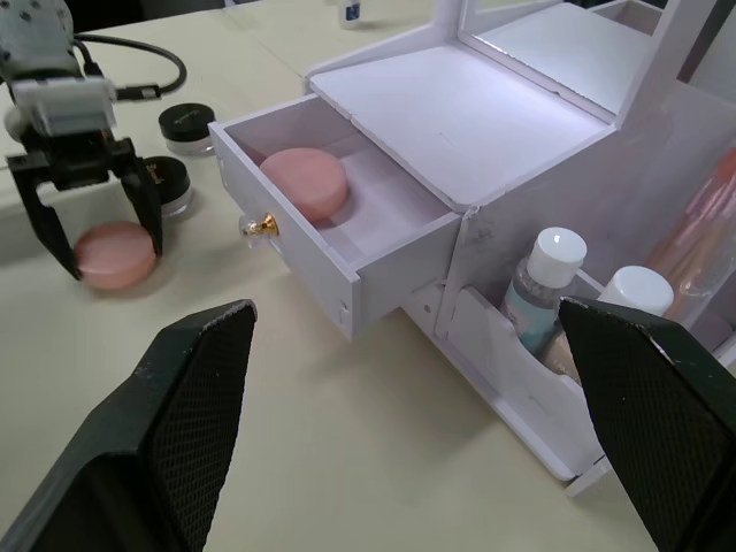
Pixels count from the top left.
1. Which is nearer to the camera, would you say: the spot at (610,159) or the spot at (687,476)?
the spot at (687,476)
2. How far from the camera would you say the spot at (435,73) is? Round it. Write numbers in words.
thirty centimetres
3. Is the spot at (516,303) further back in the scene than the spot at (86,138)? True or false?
false
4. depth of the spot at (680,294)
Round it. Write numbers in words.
twenty-three centimetres
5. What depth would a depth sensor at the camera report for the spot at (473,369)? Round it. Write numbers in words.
twenty-eight centimetres
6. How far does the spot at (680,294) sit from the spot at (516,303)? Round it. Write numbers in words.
eight centimetres
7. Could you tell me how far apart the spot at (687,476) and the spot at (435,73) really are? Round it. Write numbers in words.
twenty-nine centimetres
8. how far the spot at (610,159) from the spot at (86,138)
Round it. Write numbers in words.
thirty-three centimetres
